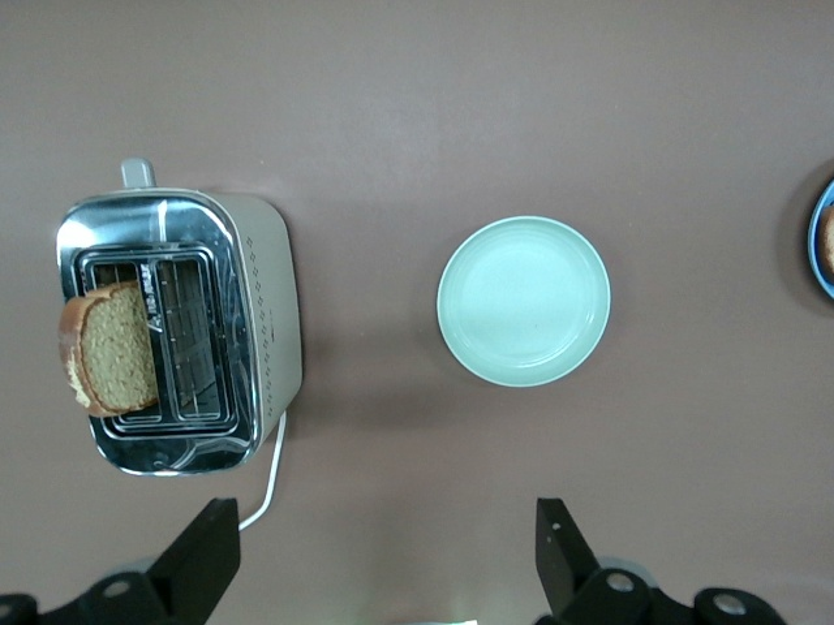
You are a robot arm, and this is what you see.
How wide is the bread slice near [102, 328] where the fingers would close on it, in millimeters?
72 mm
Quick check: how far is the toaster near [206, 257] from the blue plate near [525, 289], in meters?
0.351 m
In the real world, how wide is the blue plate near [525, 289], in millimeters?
201 mm
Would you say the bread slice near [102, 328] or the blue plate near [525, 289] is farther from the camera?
the blue plate
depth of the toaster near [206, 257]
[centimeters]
41.0 cm
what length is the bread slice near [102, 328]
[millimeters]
102 mm
